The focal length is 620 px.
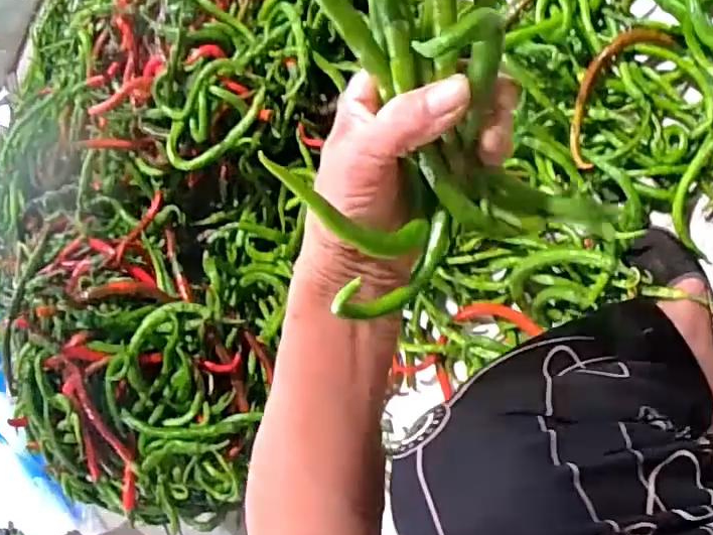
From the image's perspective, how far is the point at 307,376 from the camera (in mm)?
314

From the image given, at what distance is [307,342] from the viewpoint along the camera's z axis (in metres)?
0.315

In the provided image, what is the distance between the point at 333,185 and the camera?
295 mm

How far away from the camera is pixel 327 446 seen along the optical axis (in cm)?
31.4

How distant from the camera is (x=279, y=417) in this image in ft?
1.059

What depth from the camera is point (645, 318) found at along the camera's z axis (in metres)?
0.470

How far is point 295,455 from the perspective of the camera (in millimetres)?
315

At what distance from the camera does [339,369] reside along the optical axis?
316mm
